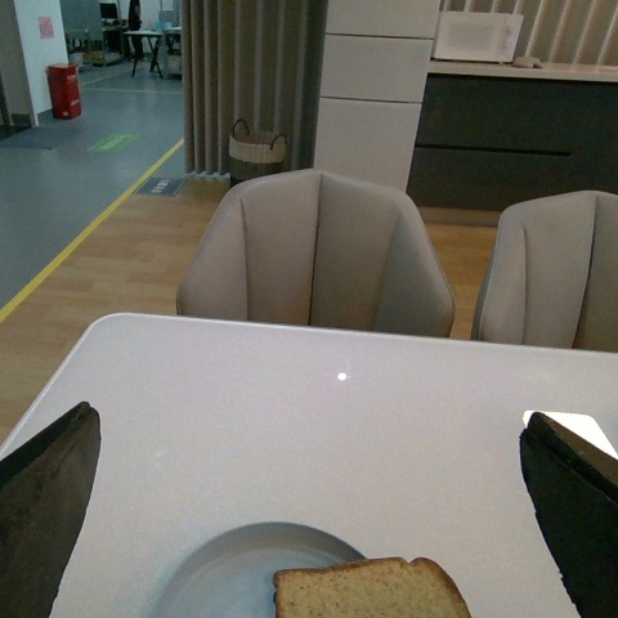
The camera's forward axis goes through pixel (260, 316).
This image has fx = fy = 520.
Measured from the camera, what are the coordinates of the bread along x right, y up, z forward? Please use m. [0.096, -0.211, 0.397]
